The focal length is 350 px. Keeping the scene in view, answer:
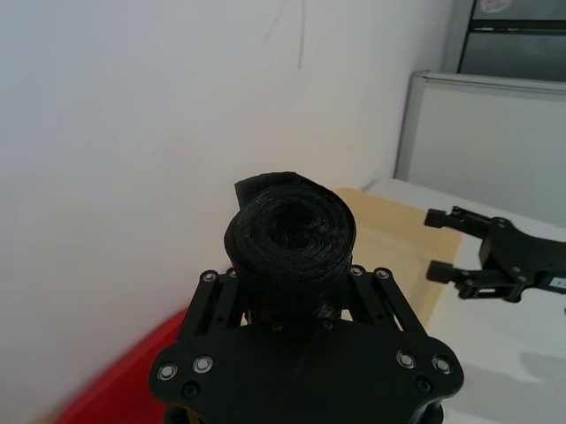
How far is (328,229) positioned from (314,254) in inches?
0.46

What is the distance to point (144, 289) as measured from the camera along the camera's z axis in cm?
38.2

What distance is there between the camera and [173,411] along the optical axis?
10.1 centimetres

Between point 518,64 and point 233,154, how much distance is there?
1142 millimetres

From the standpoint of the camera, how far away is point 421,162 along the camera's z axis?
98.8 centimetres

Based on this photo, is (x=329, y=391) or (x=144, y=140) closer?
(x=329, y=391)

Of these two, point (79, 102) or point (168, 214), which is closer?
point (79, 102)

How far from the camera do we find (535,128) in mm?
822

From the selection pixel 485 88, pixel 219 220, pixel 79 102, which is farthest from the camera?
pixel 485 88

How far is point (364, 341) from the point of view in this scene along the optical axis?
114 millimetres

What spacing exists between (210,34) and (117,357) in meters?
0.352

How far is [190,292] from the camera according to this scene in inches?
17.70

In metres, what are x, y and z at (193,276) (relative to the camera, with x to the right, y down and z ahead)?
(-0.114, 0.081, 0.445)

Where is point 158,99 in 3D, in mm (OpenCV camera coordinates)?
(-113, -105, 317)

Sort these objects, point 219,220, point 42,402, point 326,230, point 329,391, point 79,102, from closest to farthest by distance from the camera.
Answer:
point 329,391
point 326,230
point 79,102
point 42,402
point 219,220

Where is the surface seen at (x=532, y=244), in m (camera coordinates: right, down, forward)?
(0.221, 0.027, 0.303)

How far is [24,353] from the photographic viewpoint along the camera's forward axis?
29.0 cm

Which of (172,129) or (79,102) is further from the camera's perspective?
(172,129)

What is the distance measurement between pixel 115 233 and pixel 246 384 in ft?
0.891

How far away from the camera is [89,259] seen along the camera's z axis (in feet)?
1.029

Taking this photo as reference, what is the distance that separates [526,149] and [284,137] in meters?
0.686

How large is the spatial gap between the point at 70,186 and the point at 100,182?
2.5 cm

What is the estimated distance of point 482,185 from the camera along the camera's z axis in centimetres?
92.7
